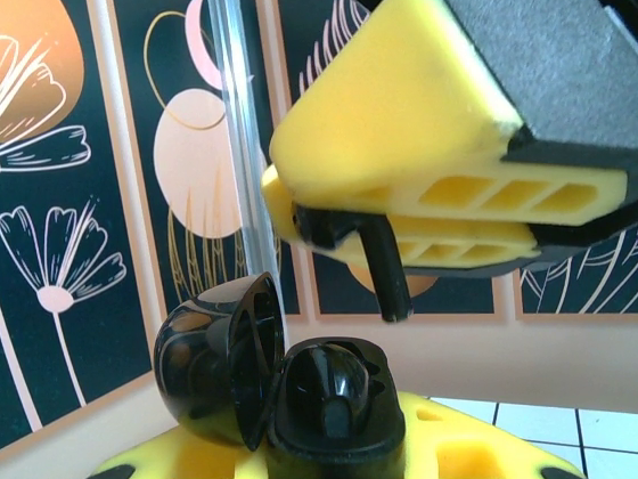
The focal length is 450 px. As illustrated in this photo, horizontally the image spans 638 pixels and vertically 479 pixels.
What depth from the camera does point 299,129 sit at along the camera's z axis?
0.256ft

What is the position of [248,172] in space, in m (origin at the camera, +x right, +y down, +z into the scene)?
(-0.128, -0.122, 0.836)

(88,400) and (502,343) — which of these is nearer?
(88,400)

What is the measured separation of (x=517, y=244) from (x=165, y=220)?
2.103ft

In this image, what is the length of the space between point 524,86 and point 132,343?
2.078 feet

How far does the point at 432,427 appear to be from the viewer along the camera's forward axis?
0.240 feet

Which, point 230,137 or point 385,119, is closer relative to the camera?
point 385,119

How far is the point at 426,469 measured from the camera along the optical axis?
6.2 centimetres

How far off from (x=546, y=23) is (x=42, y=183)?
22.51 inches

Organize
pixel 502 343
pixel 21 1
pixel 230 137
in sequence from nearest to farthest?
pixel 21 1 → pixel 502 343 → pixel 230 137

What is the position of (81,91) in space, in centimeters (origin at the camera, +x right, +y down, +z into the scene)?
(-29.8, -18.5, 57.4)

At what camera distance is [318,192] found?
0.08 m

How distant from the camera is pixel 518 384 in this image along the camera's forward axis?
684 millimetres

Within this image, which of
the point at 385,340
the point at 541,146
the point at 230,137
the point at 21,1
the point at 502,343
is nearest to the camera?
the point at 541,146

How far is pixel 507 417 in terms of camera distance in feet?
1.93

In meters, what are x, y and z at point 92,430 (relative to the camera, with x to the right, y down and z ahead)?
(-0.276, 0.233, 0.545)

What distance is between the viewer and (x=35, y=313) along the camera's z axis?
0.50m

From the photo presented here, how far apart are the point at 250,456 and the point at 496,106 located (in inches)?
2.45

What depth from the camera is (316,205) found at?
79 millimetres

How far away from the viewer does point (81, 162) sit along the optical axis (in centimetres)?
56.7

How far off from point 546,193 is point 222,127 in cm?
79.2
